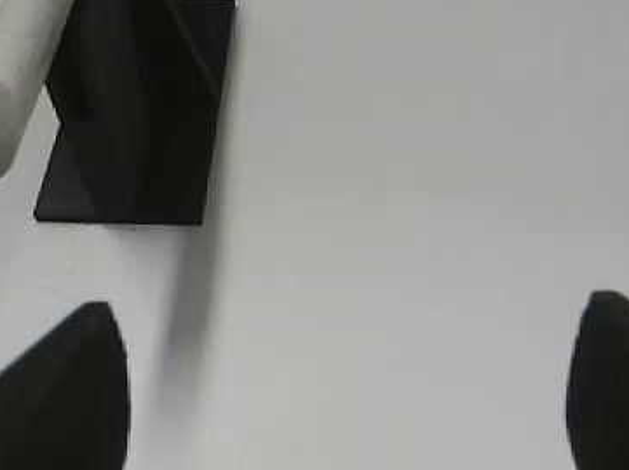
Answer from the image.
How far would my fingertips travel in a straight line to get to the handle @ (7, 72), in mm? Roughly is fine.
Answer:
189
